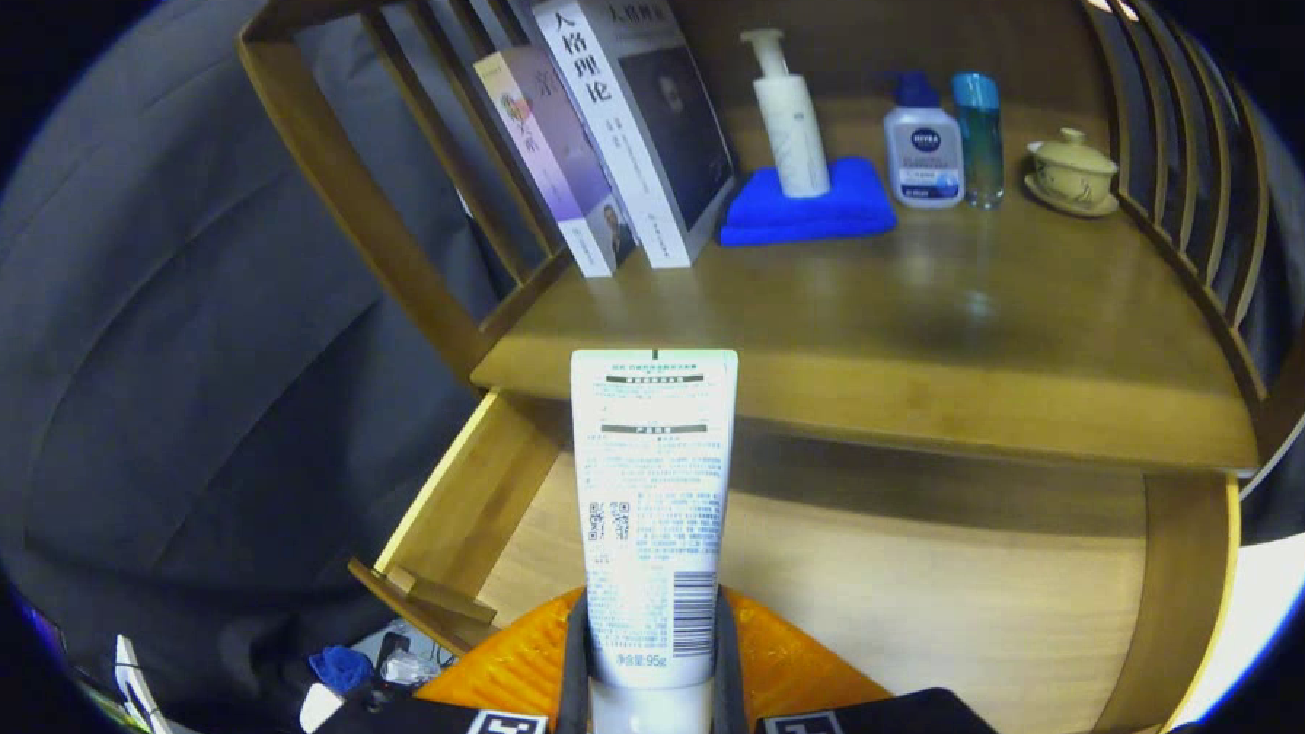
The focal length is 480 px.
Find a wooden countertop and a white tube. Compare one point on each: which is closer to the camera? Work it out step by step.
Wooden countertop: pixel (928, 313), depth ≈ 24.3 cm
White tube: pixel (651, 503), depth ≈ 10.6 cm
Depths: 10.6 < 24.3
Closer to the camera: white tube
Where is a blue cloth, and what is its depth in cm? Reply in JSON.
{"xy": [809, 211], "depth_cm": 32.4}
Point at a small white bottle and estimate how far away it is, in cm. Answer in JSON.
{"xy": [922, 153], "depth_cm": 27.4}
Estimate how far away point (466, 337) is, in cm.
34.1
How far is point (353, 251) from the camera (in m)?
0.68
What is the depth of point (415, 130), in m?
0.62
